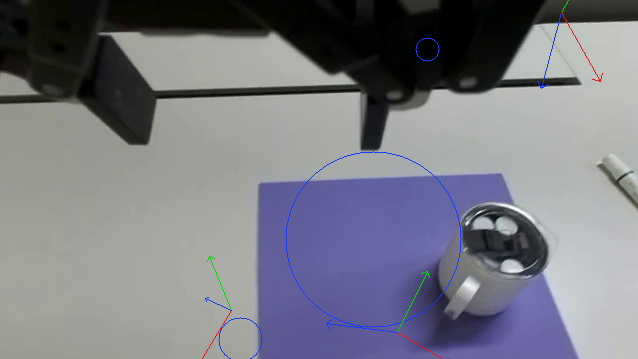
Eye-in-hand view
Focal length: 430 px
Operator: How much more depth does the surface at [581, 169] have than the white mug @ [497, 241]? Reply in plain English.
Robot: The surface at [581, 169] sits 17.7 cm further back.
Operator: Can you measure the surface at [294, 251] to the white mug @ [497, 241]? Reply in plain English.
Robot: Estimated: 22.4 cm.
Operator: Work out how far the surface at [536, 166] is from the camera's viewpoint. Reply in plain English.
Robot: I'd say 59.0 cm.
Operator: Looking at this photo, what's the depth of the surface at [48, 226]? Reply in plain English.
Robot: It's about 52.5 cm away.
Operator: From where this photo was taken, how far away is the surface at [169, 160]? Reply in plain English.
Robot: Somewhere near 58.8 cm.
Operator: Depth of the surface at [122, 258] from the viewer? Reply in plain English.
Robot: I'd estimate 50.0 cm.
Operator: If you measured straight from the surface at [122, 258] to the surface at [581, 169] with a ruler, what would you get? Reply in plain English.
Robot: It comes to 60.3 cm.
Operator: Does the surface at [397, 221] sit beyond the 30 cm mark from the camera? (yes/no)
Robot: yes
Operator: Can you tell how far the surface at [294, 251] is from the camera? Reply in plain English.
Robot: I'd estimate 50.5 cm.
